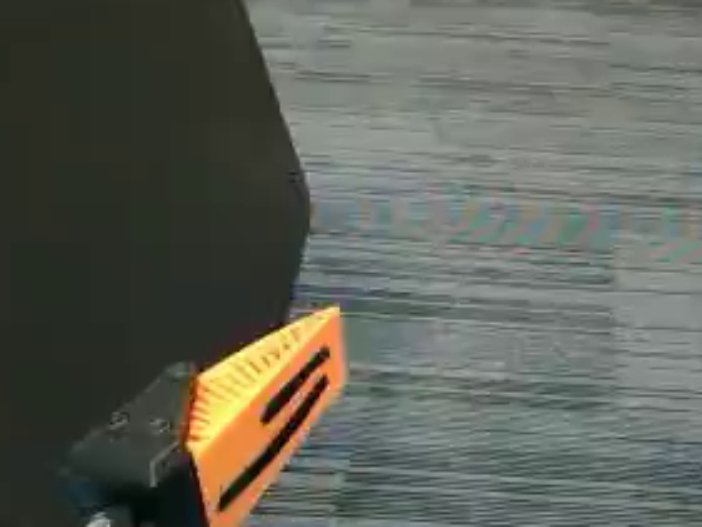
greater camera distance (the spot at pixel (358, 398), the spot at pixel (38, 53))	spot at pixel (358, 398)
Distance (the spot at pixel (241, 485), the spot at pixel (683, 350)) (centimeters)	107.9
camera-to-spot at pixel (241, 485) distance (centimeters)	15.9
